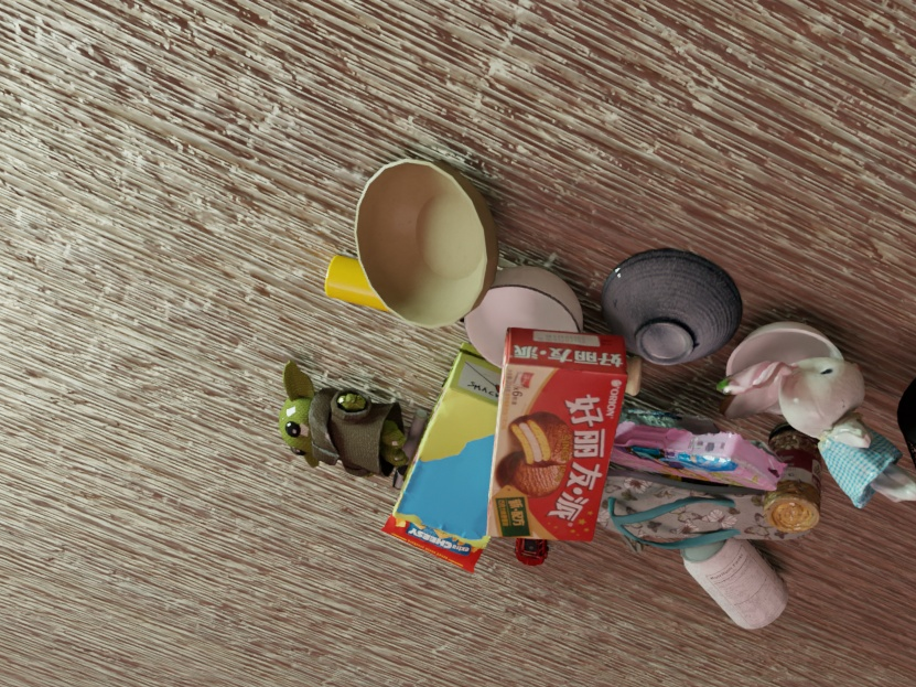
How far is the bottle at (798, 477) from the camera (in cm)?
103.2
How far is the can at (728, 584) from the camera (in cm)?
118.6
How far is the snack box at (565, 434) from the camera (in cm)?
99.3
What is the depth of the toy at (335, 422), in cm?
114.6
